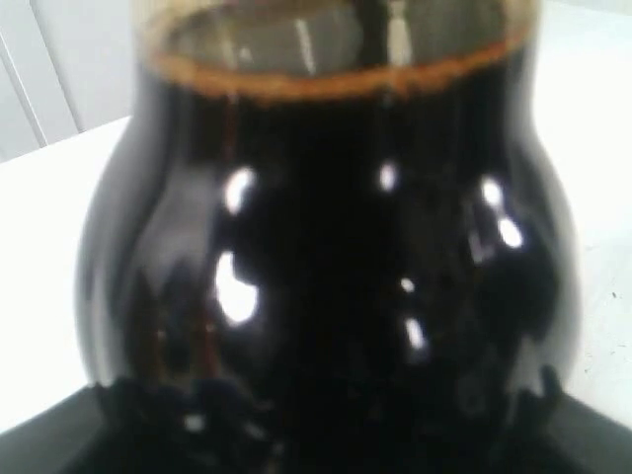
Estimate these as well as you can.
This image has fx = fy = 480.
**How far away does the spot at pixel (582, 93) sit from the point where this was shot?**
46.0 centimetres or so.

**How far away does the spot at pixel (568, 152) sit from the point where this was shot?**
38.3 centimetres or so.

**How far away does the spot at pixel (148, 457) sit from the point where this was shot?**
6.2 centimetres or so.

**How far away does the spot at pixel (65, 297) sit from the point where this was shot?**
29.5 centimetres or so.

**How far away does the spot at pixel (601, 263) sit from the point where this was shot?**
29.0 centimetres or so.

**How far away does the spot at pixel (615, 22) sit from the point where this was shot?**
59.8 centimetres or so.

